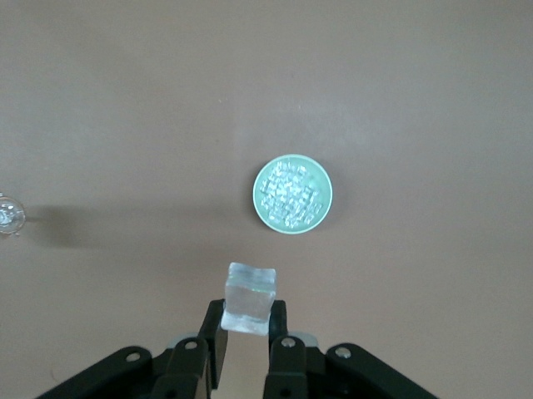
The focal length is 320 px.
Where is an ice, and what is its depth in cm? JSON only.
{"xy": [251, 286], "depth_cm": 15.0}
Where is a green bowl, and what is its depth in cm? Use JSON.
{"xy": [293, 190], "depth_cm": 57.4}
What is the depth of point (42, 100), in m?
0.58
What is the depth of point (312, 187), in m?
0.58
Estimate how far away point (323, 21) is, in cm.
55.7
